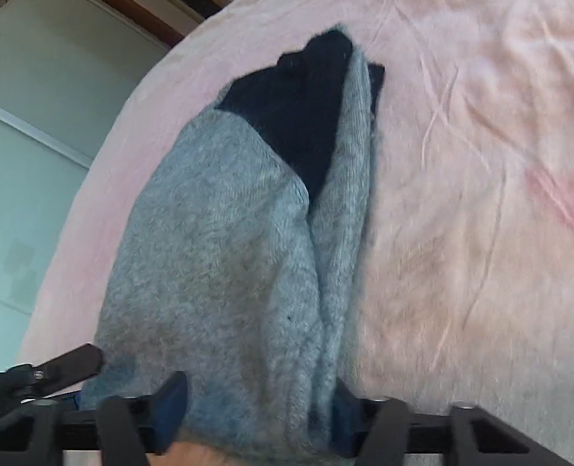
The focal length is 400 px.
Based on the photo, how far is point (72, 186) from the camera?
952mm

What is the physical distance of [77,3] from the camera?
1.172 m

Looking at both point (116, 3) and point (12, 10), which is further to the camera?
point (116, 3)

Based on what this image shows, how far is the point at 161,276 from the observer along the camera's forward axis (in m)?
0.193

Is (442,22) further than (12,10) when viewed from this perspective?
No

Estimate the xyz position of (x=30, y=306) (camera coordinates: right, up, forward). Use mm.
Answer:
(-599, -156, 768)

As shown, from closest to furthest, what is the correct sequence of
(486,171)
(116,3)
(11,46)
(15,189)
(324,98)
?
1. (486,171)
2. (324,98)
3. (15,189)
4. (11,46)
5. (116,3)

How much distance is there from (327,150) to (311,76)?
0.066 meters

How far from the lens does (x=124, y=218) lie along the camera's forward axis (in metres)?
0.416

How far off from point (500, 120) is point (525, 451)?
142mm

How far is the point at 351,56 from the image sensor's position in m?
0.211

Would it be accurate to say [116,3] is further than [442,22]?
Yes

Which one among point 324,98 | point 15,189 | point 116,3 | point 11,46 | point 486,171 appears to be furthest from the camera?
point 116,3

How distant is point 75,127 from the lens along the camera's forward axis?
1.023 metres

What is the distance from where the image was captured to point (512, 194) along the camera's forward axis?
13.6 centimetres

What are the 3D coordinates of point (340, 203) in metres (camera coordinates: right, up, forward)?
(0.023, 0.013, 0.169)

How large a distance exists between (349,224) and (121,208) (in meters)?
0.356

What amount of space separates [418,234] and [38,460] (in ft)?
0.483

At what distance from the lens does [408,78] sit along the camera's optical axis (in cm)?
21.1

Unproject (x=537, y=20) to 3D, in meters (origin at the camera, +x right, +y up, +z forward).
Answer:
(0.136, 0.119, 0.157)

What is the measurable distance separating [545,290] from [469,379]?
4.0 centimetres

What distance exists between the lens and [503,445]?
66 millimetres

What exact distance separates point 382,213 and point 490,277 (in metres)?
0.059
